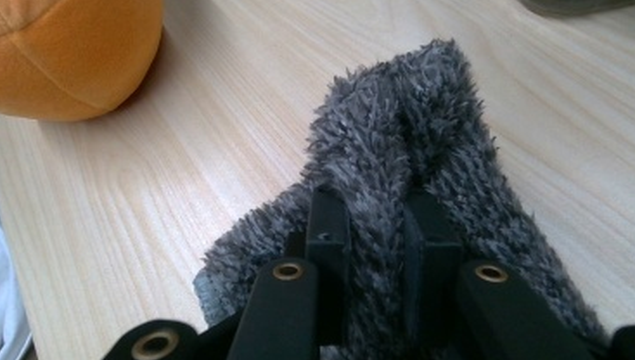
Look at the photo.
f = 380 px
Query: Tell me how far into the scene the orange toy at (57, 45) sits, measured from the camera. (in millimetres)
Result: 164
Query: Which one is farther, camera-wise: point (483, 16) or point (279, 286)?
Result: point (483, 16)
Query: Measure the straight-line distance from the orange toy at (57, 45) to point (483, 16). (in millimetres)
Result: 202
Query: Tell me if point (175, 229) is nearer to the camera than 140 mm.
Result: no
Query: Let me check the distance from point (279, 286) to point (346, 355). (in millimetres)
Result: 31
